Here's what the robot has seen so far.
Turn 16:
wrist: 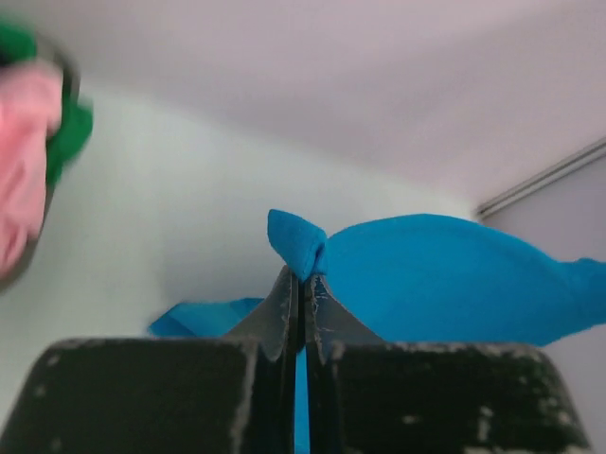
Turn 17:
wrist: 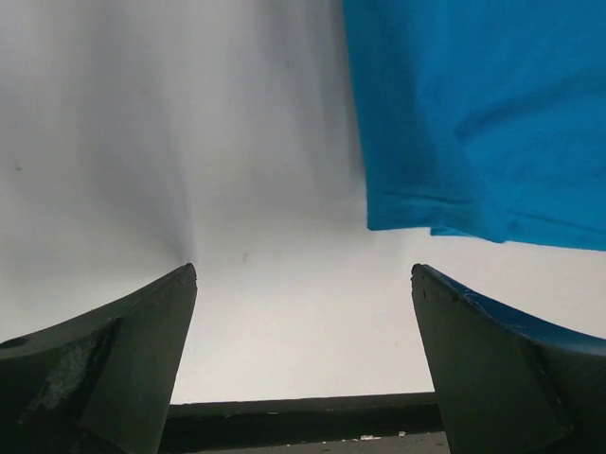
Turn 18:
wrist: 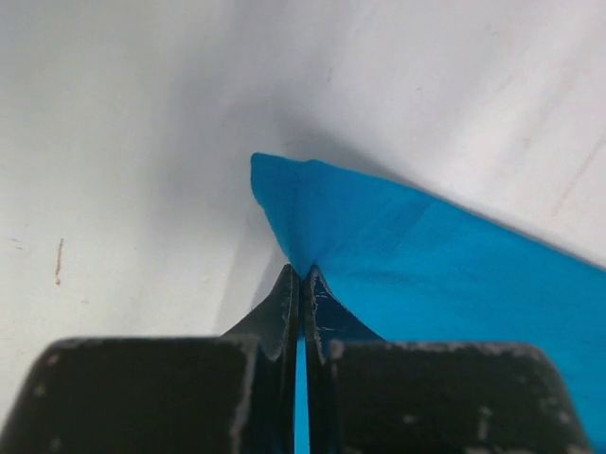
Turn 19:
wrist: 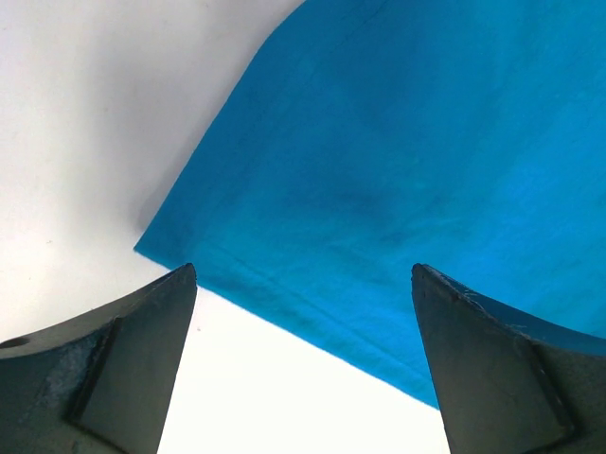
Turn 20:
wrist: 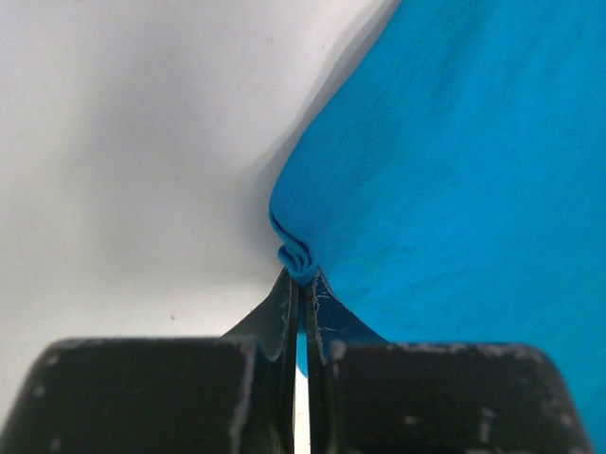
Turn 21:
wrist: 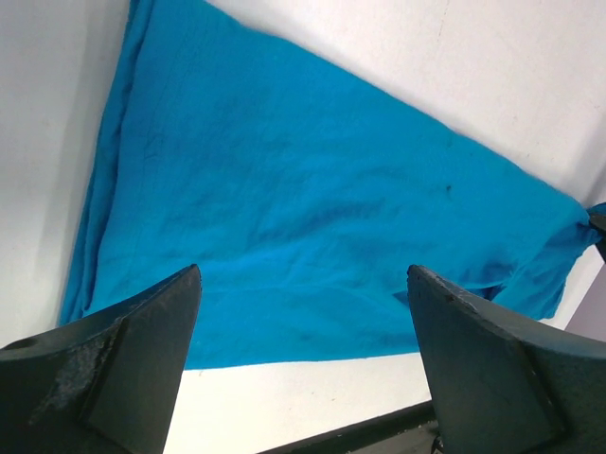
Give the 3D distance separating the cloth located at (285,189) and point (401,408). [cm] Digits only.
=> 35.2
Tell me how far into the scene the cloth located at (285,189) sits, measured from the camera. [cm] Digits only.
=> 21.1
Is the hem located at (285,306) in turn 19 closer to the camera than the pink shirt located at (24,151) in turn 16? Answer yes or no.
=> Yes.
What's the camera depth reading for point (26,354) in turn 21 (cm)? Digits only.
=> 6.4
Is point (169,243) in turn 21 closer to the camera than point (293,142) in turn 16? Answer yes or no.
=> Yes.
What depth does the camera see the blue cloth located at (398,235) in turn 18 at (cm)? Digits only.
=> 15.2
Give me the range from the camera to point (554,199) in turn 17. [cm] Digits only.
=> 18.2
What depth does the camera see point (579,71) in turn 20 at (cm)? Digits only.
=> 15.7
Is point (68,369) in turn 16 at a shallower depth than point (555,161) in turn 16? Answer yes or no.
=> Yes.
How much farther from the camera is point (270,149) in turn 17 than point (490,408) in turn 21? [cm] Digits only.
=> 5.6
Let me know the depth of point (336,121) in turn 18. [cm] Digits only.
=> 13.2
